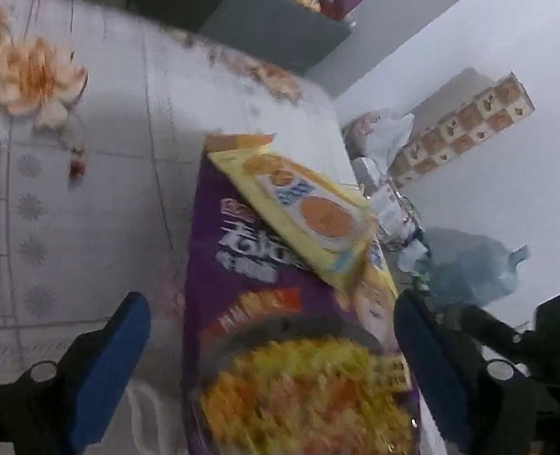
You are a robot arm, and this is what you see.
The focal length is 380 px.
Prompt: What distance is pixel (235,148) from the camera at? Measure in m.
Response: 0.205 metres

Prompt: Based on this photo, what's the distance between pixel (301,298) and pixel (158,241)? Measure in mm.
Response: 97 millimetres

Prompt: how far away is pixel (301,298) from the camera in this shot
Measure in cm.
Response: 18.0 centimetres

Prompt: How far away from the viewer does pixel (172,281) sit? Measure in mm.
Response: 216 millimetres

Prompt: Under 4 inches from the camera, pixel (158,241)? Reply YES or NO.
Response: NO

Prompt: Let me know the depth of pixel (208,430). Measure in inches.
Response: 4.7 inches

